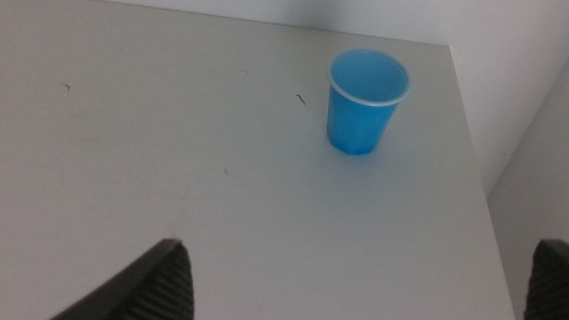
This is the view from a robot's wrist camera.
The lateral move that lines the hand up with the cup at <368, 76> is 0.9 inches right.
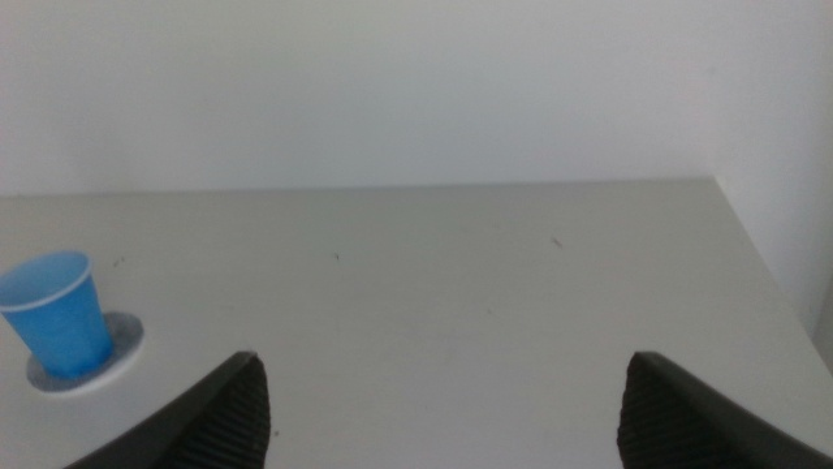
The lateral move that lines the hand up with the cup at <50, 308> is 10.1 inches left.
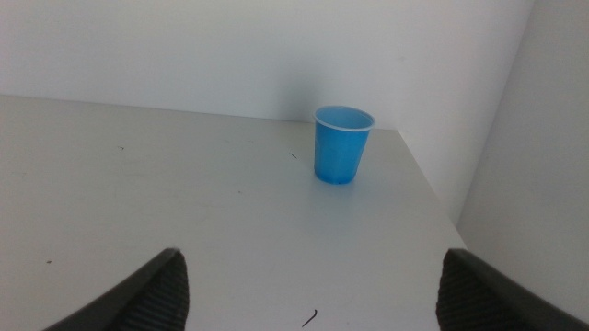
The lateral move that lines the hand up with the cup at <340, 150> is 1.7 inches right.
